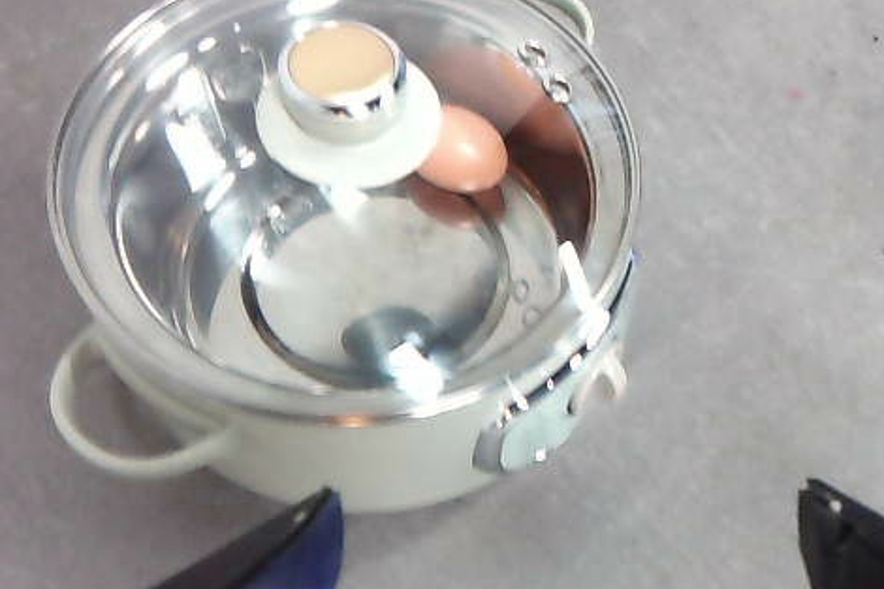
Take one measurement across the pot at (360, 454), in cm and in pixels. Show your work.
Real span ≈ 23.4 cm
Opposite edges: (48, 207), (633, 253)
Apparent span = √((633 - 48)² + (253 - 207)²) = 587 px
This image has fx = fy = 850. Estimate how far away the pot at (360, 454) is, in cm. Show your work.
Depth = focal length · real span / apparent span = 850 · 23.4 / 587 = 33.9 cm
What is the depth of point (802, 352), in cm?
50.4
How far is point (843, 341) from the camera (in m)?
0.510
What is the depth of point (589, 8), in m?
0.604
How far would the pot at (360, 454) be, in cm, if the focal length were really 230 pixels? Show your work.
Depth = focal length · real span / apparent span = 230 · 23.4 / 587 = 9.2 cm
